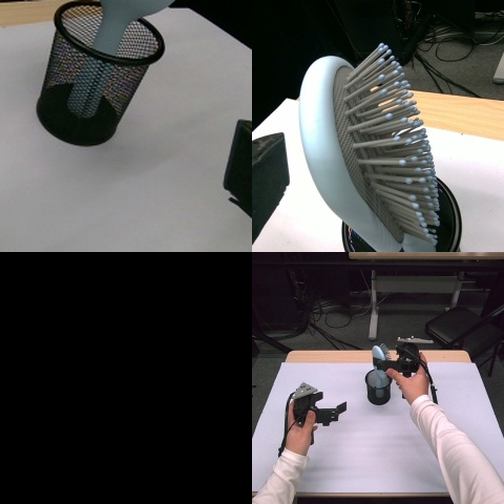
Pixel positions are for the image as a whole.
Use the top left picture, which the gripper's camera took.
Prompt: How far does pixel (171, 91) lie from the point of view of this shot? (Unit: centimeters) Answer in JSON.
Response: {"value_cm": 39.8}

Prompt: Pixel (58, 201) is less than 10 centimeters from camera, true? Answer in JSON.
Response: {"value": false}

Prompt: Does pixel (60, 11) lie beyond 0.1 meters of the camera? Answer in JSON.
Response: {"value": true}

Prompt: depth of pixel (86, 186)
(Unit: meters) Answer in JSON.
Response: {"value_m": 0.250}

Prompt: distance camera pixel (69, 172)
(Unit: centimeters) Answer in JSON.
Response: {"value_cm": 25.3}

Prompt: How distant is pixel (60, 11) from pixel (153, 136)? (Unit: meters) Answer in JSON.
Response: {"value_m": 0.156}

